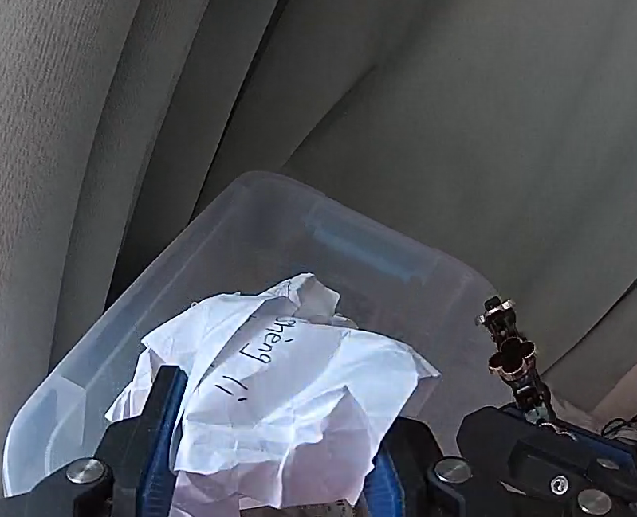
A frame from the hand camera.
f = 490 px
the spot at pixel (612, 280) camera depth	18.3 inches
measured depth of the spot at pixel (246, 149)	19.0 inches
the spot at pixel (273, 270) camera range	14.2 inches
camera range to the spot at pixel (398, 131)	17.7 inches
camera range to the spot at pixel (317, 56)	16.8 inches
